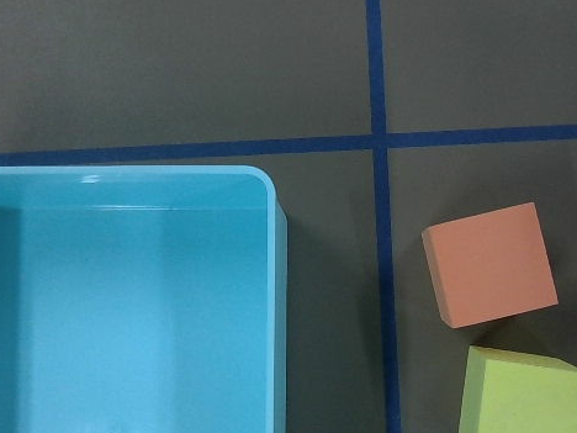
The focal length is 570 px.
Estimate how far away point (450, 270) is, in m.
0.331
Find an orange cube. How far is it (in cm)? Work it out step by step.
Position in the image: (488, 264)
Edges: (477, 215), (501, 318)
Size in the image = √((501 - 477)² + (318 - 215)²) = 106 px
True size ≈ 6.1 cm
Distance = focal length · true size / size in the image = 570 · 6.1 / 106 = 32.8 cm
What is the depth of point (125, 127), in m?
0.397
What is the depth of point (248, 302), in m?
0.389
